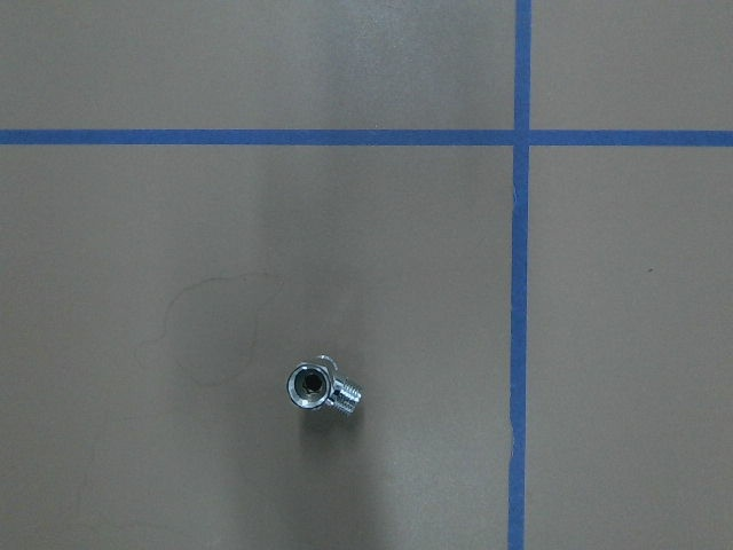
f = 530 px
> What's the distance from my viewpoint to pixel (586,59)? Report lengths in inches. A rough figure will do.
14 inches
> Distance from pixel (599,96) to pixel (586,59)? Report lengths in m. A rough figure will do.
0.03 metres
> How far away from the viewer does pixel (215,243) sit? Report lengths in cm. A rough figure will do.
35 centimetres
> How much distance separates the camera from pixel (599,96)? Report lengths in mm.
343 millimetres
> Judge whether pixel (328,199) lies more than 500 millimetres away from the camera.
nope
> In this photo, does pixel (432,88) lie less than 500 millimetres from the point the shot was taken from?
yep
